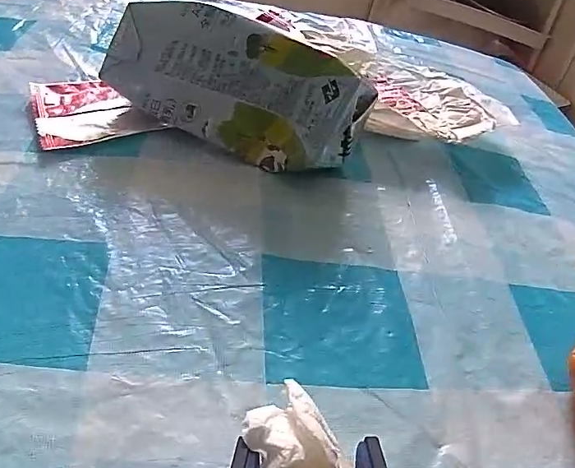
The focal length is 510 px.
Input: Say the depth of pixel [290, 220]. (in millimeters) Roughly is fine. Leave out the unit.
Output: 210
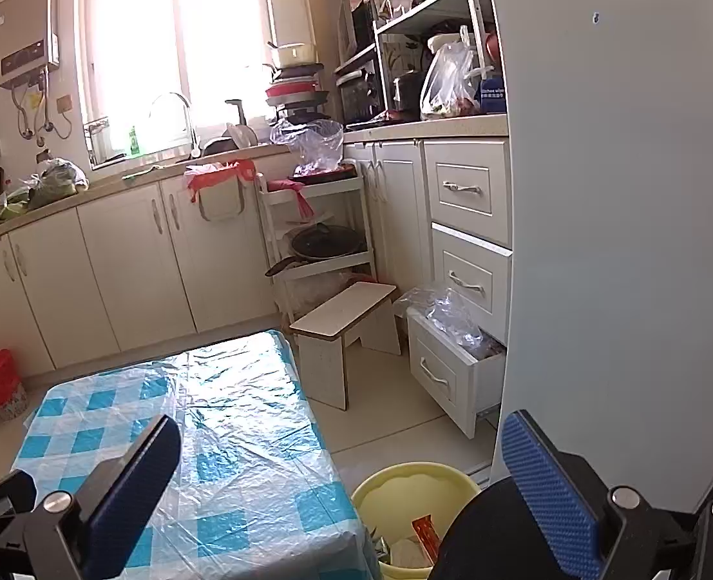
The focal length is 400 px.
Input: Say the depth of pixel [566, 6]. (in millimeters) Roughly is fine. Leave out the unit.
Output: 297
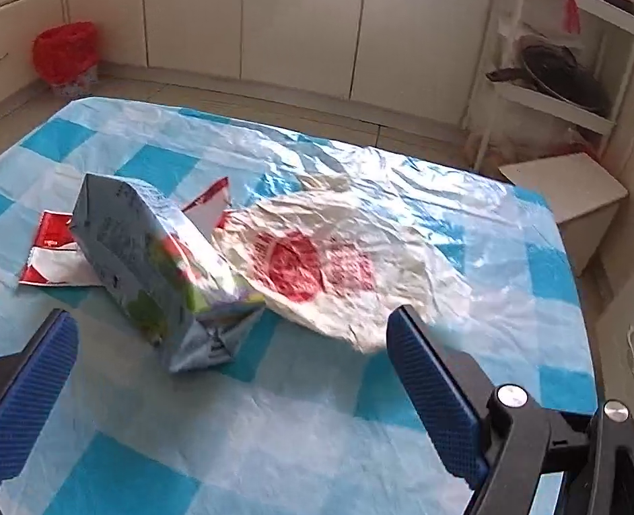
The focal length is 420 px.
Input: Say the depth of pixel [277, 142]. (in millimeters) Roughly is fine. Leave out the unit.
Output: 353
